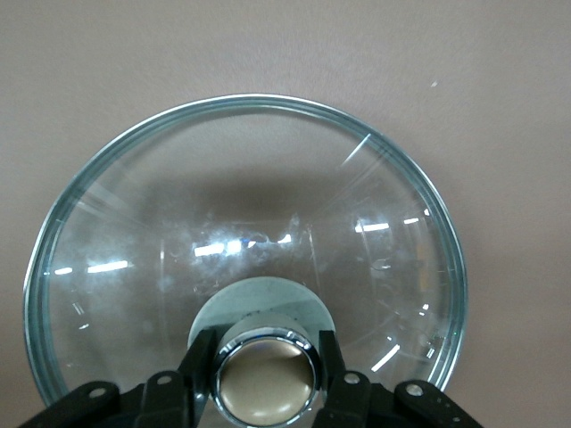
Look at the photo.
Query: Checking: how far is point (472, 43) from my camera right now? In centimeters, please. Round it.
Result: 19 cm
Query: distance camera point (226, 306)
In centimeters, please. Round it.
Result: 16 cm
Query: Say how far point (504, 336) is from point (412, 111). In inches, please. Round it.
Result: 6 in
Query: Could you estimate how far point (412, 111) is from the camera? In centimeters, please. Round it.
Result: 20 cm
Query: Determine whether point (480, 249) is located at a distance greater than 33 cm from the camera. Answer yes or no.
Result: no
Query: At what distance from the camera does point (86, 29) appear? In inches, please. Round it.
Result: 7 in
